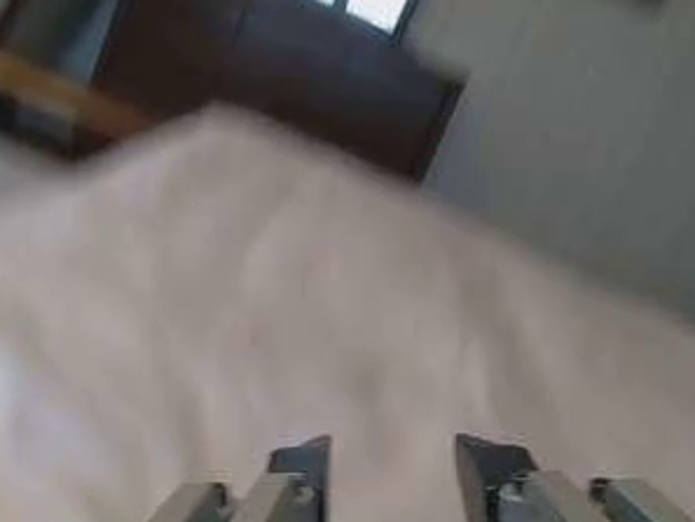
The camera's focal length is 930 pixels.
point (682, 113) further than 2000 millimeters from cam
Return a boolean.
true
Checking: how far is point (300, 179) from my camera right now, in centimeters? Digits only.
131.2
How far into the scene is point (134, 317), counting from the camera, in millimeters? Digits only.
576
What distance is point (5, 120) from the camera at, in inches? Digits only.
130.5
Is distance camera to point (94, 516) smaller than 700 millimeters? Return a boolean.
true
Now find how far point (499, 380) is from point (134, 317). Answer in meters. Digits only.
0.331
